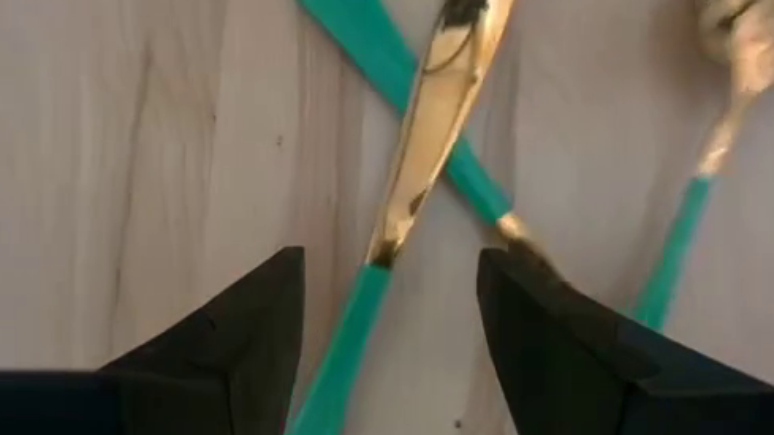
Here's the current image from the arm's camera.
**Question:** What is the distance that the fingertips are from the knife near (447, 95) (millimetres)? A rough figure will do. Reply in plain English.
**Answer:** It measures 61 mm.

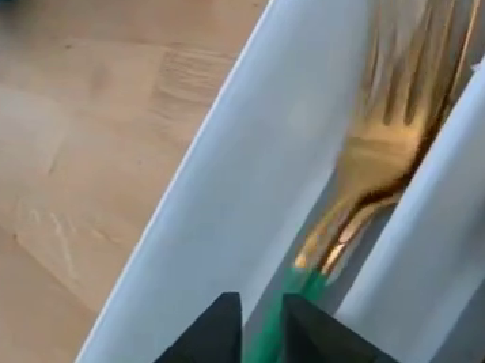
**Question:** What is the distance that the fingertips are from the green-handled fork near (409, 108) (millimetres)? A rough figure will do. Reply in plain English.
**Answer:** It measures 80 mm.

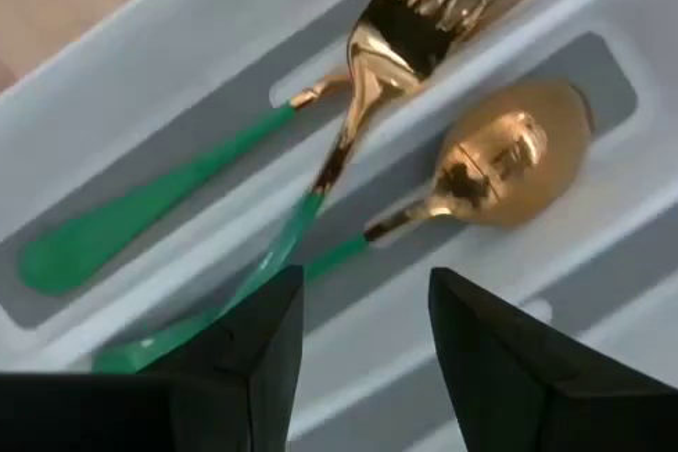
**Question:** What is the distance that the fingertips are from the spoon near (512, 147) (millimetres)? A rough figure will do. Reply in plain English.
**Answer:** It measures 74 mm.

